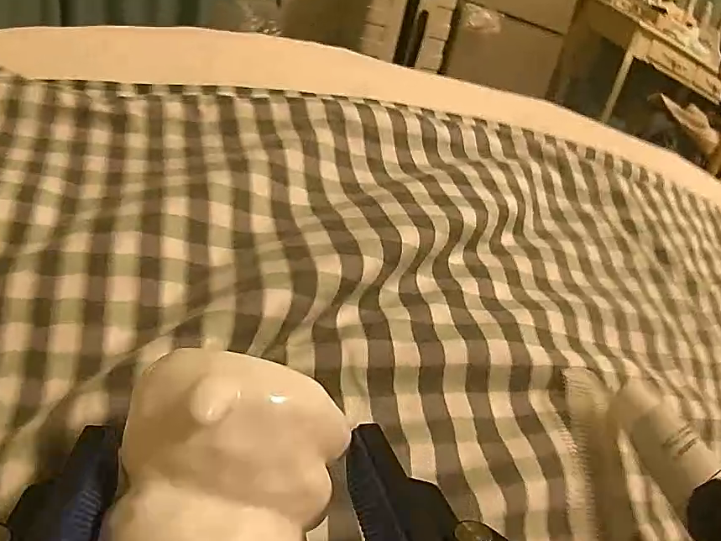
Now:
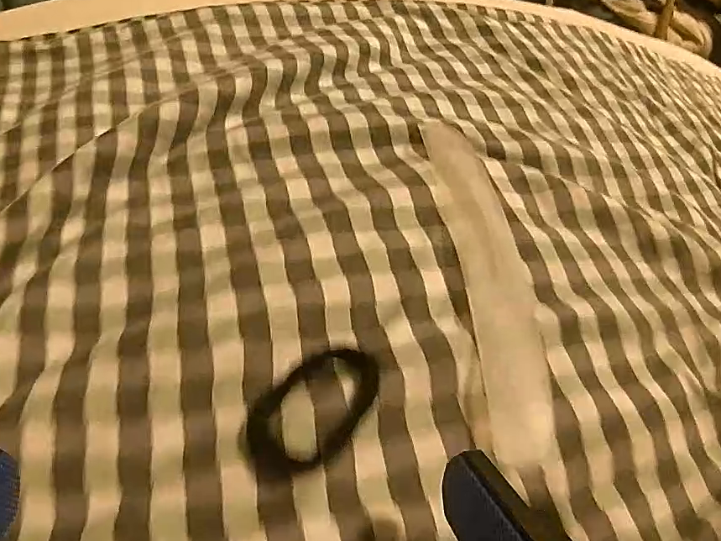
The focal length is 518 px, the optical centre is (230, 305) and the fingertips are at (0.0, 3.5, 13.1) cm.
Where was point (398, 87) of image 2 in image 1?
[535, 282]
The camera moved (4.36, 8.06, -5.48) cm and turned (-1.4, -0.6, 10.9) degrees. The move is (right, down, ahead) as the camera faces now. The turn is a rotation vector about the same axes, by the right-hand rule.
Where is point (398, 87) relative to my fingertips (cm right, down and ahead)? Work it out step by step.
In image 1: (535, 282)
Lens distortion: too large to triangulate
Depth by eye ~ 25.7 cm
Right of the camera ~ 9.3 cm
Down from the camera ~ -12.0 cm
Offset = (right, down, depth) - fingertips = (9.3, -12.0, 25.7) - (0.0, 3.5, 13.1) = (9.3, -15.5, 12.6) cm
If I closed now, would that point be between the fingertips? no
